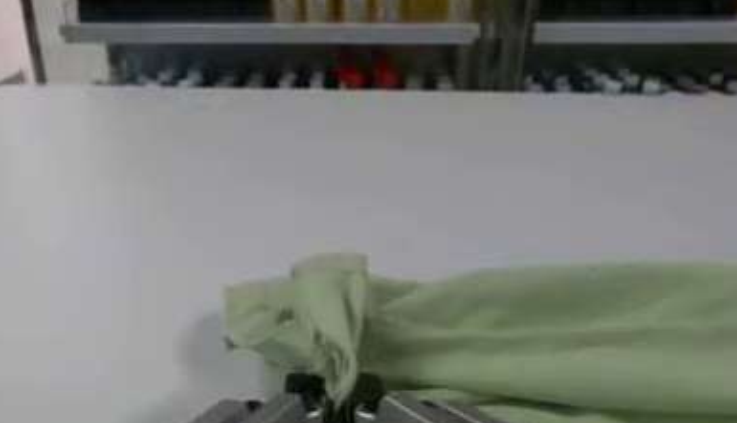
Q: From where this photo was taken, how far away is the spot at pixel (238, 194)? Roughly is fine. Answer in a sentence.
A: Its depth is about 38 centimetres.
Q: Can you tell how far the spot at pixel (180, 50) is from the camera? Roughly is fine. Tell me briefly.
A: Depth: 159 centimetres.
Q: Compared with the spot at pixel (374, 144), is the spot at pixel (402, 83) farther from the camera?
A: Yep
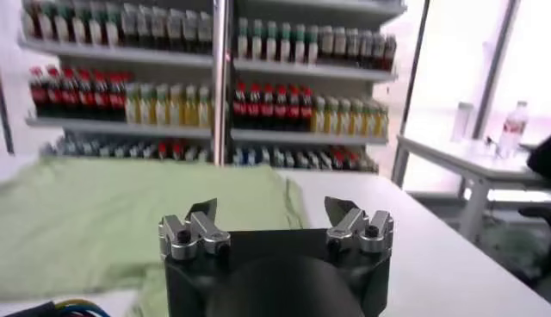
Q: From where this photo was taken, how far away is the bottle shelves near (181, 105)? Roughly is fine. Answer in a sentence.
A: Its depth is about 148 centimetres.
Q: Can you tell how far the green T-shirt near (103, 215) is from the camera? Roughly is fine. Tell me briefly.
A: Depth: 45 centimetres.
Q: Compared with the spot at pixel (98, 238), is the spot at pixel (317, 182) farther from the camera?
A: Yep
